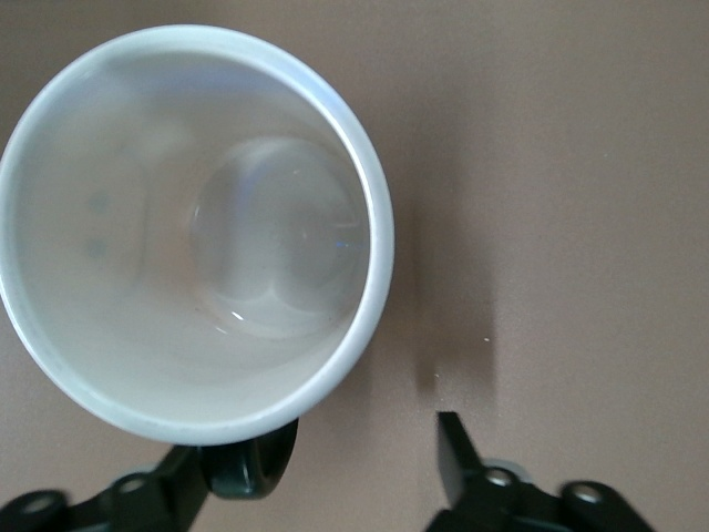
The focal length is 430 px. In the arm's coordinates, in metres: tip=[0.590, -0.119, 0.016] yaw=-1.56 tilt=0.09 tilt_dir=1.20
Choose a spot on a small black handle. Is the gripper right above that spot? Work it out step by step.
Small black handle: pixel (242, 470)
Going straight down, the gripper lands at: (336, 401)
Offset right in the picture ≈ -0.017 m
Offset up in the picture ≈ 0.007 m, after correcting for the viewing angle (in raw pixels, the point is below the landing spot)
Picture right, in the arm's axes = (cos(yaw), sin(yaw)) = (cos(-1.56), sin(-1.56)) = (0.011, -1.000)
Picture up, in the arm's axes = (-sin(yaw), cos(yaw)) = (1.000, 0.011)
Move = offset right × picture right + offset up × picture up = -0.017 × (0.011, -1.000) + 0.007 × (1.000, 0.011) = (0.007, 0.017) m
Target = tip + move = (0.590, -0.119) + (0.007, 0.017) = (0.597, -0.102) m
Distance to move = √(0.007² + 0.017²) = 0.018 m
Lined up (within 0.02 m)? 0.018 < 0.02, so yes
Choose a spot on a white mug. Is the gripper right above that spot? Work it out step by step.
White mug: pixel (197, 222)
Going straight down, the gripper lands at: (336, 401)
Offset right in the picture ≈ -0.059 m
Offset up in the picture ≈ 0.079 m
Picture right, in the arm's axes = (cos(yaw), sin(yaw)) = (cos(-1.56), sin(-1.56)) = (0.011, -1.000)
Picture up, in the arm's axes = (-sin(yaw), cos(yaw)) = (1.000, 0.011)
Move = offset right × picture right + offset up × picture up = -0.059 × (0.011, -1.000) + 0.079 × (1.000, 0.011) = (0.078, 0.060) m
Target = tip + move = (0.590, -0.119) + (0.078, 0.060) = (0.668, -0.059) m
Distance to move = √(0.078² + 0.060²) = 0.098 m
Lined up (within 0.02 m)? 0.098 ≥ 0.02, so no
